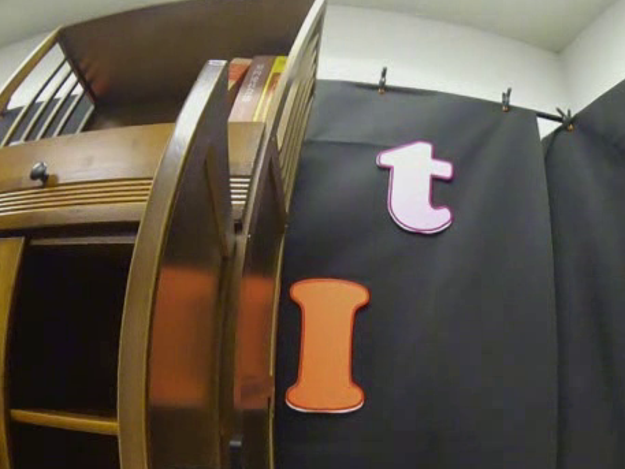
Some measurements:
- Can you tell how far pixel (x=357, y=244) is from the camera? Roughly is fine. Don't use digits.
- One hundred two centimetres.
- If I'm looking through this camera, how far away is pixel (x=123, y=456)? Roughly is fine. Don't use digits.
- Thirteen centimetres.
- I need to know if pixel (x=464, y=218) is closer than 180 centimetres to the camera. Reply YES or NO.
- YES.
- How far does the camera sit from pixel (x=92, y=334)? Roughly is fine. Don't use digits.
- Eighty-one centimetres.
- Which has the lower depth value, pixel (x=357, y=105) or pixel (x=391, y=230)?
- Pixel (x=391, y=230).
- What distance is pixel (x=477, y=18) from the camera at? Roughly is fine. Don't use digits.
- Two hundred twenty centimetres.
